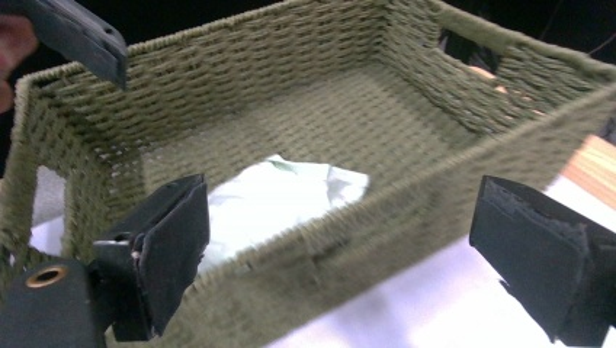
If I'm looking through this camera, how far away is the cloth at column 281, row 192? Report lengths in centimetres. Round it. approx. 28 cm
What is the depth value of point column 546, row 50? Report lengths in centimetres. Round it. approx. 24 cm
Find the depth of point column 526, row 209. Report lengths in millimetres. approx. 73 mm
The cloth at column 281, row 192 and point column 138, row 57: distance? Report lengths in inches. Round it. approx. 7 in
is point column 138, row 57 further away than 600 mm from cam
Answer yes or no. no
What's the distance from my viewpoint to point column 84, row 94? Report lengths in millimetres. approx. 298 mm
